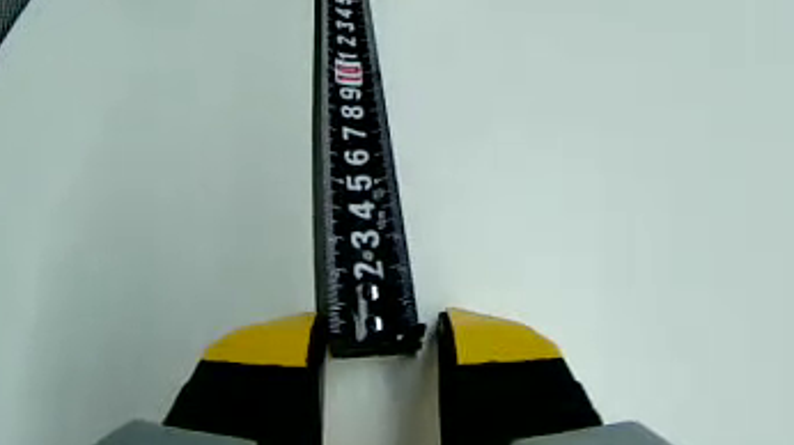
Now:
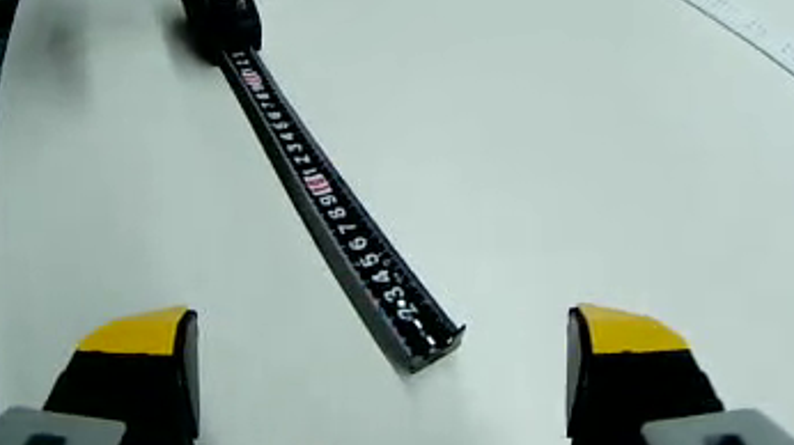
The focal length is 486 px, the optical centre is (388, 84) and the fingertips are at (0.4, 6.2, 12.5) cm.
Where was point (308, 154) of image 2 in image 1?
[357, 38]
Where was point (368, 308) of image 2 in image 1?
[321, 247]
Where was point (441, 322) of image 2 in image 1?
[403, 304]
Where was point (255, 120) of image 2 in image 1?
out of view
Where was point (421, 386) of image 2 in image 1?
[343, 373]
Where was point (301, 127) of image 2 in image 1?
[365, 8]
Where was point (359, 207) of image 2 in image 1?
[381, 113]
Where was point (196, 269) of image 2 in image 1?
[176, 157]
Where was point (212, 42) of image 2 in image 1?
out of view
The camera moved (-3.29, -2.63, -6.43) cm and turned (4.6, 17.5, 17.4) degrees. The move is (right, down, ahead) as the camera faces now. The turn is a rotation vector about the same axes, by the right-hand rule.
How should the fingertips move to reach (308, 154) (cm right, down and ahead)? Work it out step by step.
Same point in image 1: (357, 38)
Lens distortion: small
With the camera's turn undone = (357, 38) rotated by (-4.6, -17.5, -17.4) degrees = (195, 111)
Parallax in x = 195 - 308 = -113 px
Pixels from centre = 195 - 388 = -193 px
Depth = (focal length * move right - pixels from centre * move ahead) / parallax = (486 * (-3.29) - (-193) * (-6.43)) / (-113) = (-1598.94 - 1240.99) / (-113) = -2839.93 / (-113) = 25.1 cm
Right of the camera = (x - centre x) * depth / focal length = (308 - 388) * 25.1 / 486 = -4.1 cm
Down from the camera = (y - centre y) * depth / focal length = (154 - 84) * 25.1 / 486 = 3.6 cm
From the fingertips = (right, down, depth) - fingertips = (-4.1, 3.6, 25.1) - (0.4, 6.2, 12.5) = (-4.5, -2.6, 12.6) cm
Is that point where the fingertips would close? no
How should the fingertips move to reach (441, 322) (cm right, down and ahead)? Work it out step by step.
Same point in image 1: (403, 304)
Lens distortion: significant, but it mostly cancels in the depth
With the camera's turn undone = (403, 304) rotated by (-4.6, -17.5, -17.4) degrees = (328, 364)
Parallax in x = 328 - 441 = -113 px
Pixels from centre = 328 - 388 = -60 px
Depth = (focal length * move right - pixels from centre * move ahead) / parallax = (486 * (-3.29) - (-60) * (-6.43)) / (-113) = (-1598.94 - 385.8) / (-113) = -1984.74 / (-113) = 17.6 cm
Right of the camera ≈ 2.1 cm
Down from the camera ≈ 9.4 cm
From the fingertips = (right, down, depth) - fingertips = (2.1, 9.4, 17.6) - (0.4, 6.2, 12.5) = (1.7, 3.2, 5.1) cm
Is that point where the fingertips would close? no
